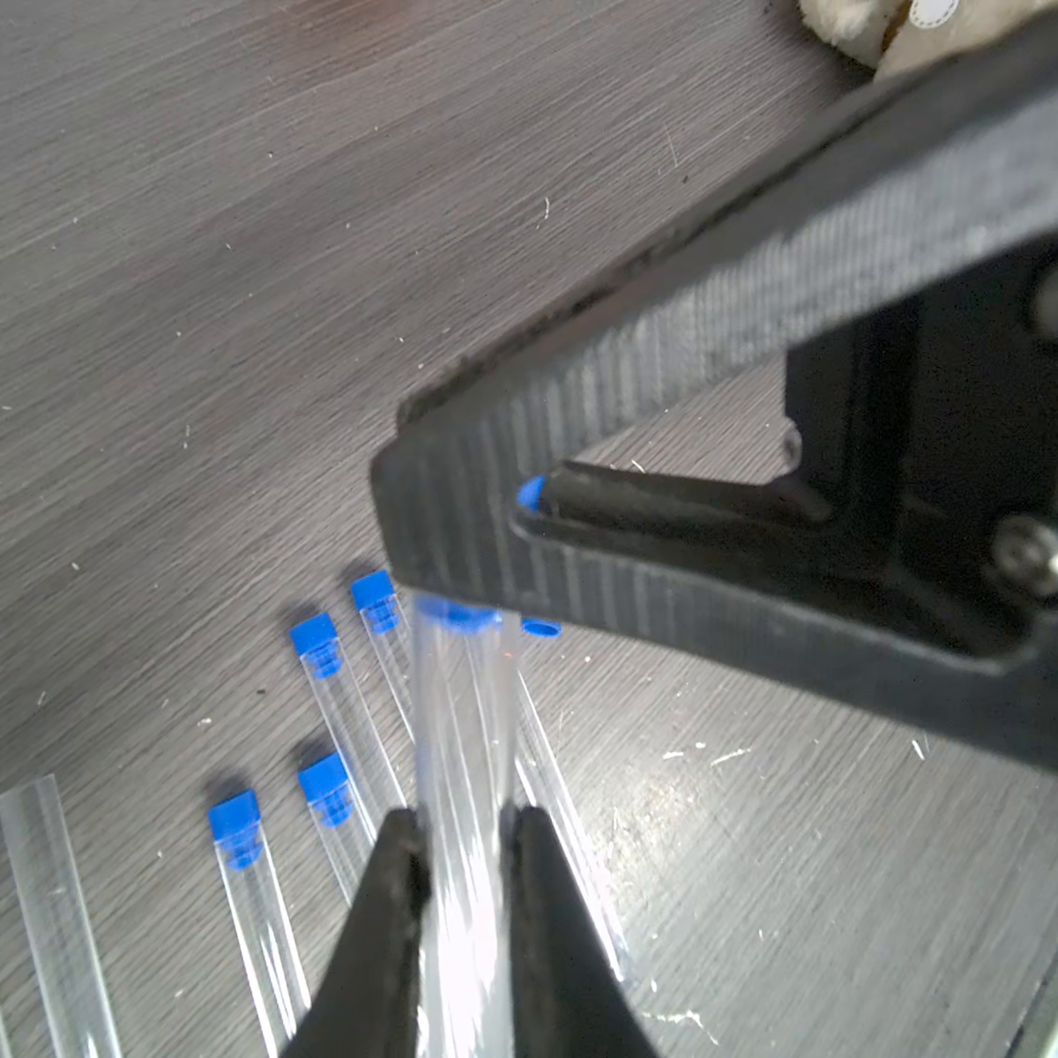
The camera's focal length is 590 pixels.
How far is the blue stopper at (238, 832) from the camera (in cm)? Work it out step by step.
Actual size: about 2.2 cm
Opposite edges: (228, 800), (250, 866)
Size in pixels = sqrt((250 - 228)^2 + (866 - 800)^2) = 70 px
Depth = focal length * actual size / size in pixels = 590 * 2.2 / 70 = 18.5 cm
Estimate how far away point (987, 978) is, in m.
0.252
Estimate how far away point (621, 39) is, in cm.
34.7
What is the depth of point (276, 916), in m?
0.198
